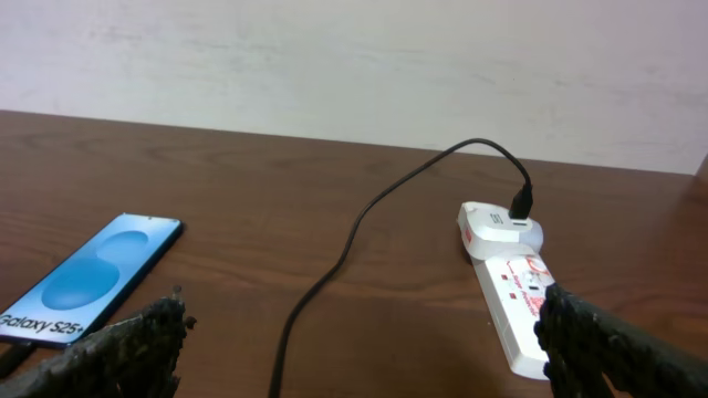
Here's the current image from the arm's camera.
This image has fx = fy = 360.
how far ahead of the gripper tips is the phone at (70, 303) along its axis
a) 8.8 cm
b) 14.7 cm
b
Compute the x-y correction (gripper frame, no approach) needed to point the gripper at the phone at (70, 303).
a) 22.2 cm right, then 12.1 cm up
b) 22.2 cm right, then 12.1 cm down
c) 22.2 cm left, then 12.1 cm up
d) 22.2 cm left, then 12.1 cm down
d
